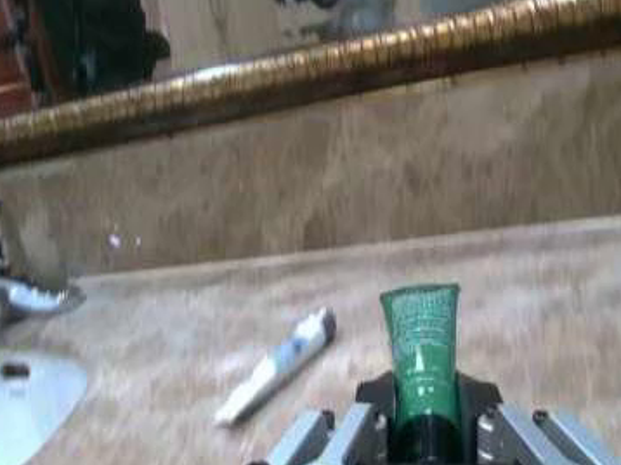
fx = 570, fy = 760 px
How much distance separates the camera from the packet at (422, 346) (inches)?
7.8 inches.
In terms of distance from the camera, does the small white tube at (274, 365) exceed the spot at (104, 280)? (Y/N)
N.
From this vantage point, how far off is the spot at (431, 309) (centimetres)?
21.1 centimetres.
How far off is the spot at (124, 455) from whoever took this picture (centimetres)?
44.4 centimetres.
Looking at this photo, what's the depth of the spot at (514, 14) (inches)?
20.3 inches.
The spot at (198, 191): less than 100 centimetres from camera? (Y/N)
Y.
